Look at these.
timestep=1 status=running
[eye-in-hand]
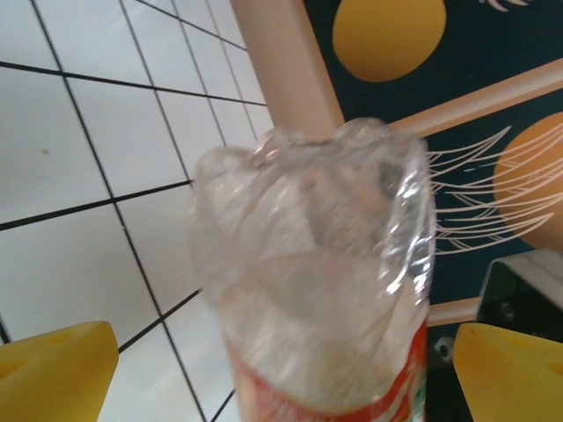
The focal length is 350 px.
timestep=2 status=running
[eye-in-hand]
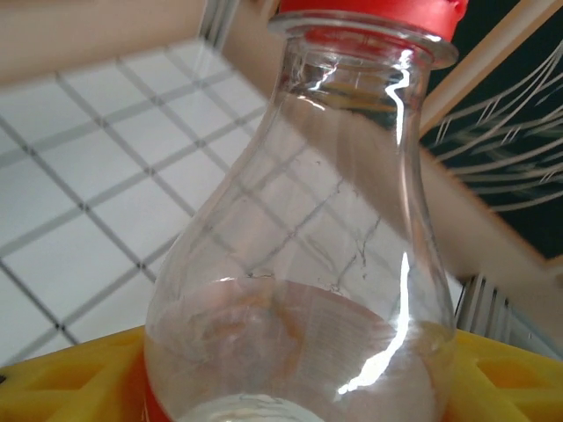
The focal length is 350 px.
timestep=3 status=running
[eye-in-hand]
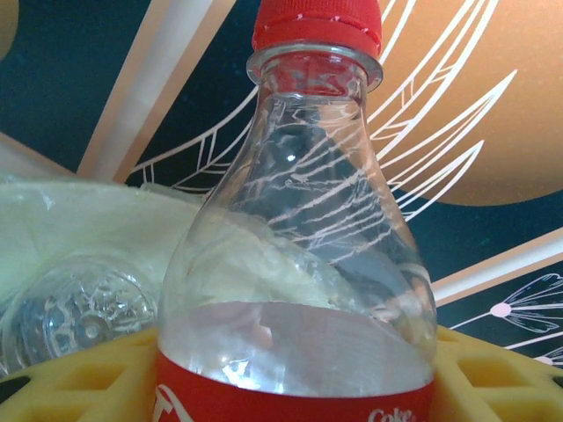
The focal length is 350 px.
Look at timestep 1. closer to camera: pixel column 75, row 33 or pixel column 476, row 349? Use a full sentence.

Out of pixel column 75, row 33 and pixel column 476, row 349, closest to the camera is pixel column 476, row 349.

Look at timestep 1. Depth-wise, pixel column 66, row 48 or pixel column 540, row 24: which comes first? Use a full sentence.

Of pixel column 66, row 48 and pixel column 540, row 24, nearest the camera position is pixel column 66, row 48.

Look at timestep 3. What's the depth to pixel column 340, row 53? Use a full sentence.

The camera's distance to pixel column 340, row 53 comes out to 7.6 centimetres.

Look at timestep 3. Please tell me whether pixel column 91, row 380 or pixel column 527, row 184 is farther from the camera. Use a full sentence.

Looking at pixel column 91, row 380 and pixel column 527, row 184, the one further back is pixel column 527, row 184.

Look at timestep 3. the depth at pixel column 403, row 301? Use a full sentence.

Pixel column 403, row 301 has a depth from the camera of 6.3 centimetres.

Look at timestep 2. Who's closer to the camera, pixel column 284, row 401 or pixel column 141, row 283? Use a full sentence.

In the comparison between pixel column 284, row 401 and pixel column 141, row 283, the closer to the camera is pixel column 284, row 401.

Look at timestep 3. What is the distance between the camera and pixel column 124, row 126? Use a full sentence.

The z-distance from the camera to pixel column 124, row 126 is 28.3 centimetres.

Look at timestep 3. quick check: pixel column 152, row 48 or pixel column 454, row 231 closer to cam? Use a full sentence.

Between pixel column 454, row 231 and pixel column 152, row 48, the nearer to the camera turns out to be pixel column 152, row 48.

